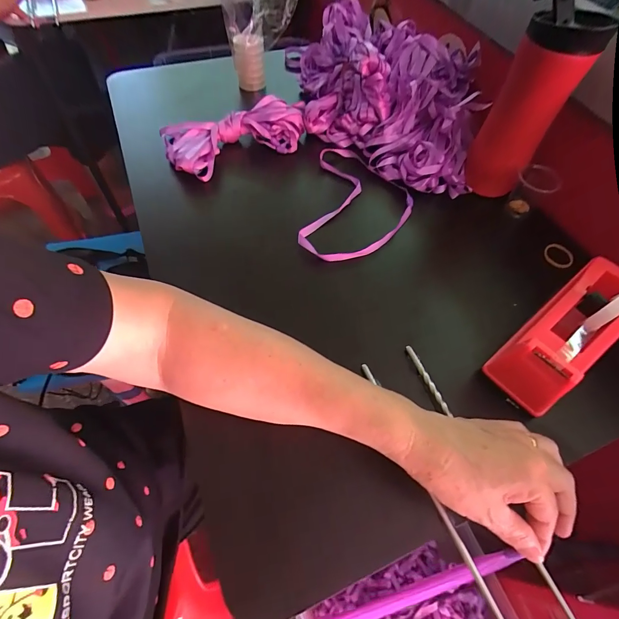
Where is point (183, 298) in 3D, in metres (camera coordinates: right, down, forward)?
(-0.106, -0.009, 0.293)

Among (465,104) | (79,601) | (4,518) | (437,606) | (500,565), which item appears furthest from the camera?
(437,606)

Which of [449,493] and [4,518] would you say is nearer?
[4,518]

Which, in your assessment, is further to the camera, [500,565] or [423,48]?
[423,48]

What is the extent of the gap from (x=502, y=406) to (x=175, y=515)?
395 millimetres

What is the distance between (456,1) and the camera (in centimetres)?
57.5

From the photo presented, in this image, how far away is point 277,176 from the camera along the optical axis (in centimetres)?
50.6

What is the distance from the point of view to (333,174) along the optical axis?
503mm

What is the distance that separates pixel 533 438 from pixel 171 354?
294 mm

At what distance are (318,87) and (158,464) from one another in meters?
0.623

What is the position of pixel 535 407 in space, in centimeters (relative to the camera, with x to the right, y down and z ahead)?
(19.9, 8.6, 30.7)

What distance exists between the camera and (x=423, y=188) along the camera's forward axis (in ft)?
1.544

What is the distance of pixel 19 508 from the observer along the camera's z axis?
199 mm

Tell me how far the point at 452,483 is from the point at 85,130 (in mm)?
1456

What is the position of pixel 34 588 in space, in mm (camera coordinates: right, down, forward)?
(-158, 161, 201)

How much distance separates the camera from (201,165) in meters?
0.471

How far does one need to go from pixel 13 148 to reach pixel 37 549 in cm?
122.5

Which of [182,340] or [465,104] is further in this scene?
[465,104]

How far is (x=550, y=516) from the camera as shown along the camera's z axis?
24.4 cm

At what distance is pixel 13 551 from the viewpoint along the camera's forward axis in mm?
193

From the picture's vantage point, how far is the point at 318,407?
0.847 ft

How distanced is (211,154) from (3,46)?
1676 millimetres

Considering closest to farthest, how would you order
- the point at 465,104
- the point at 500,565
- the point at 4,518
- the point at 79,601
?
1. the point at 4,518
2. the point at 79,601
3. the point at 500,565
4. the point at 465,104
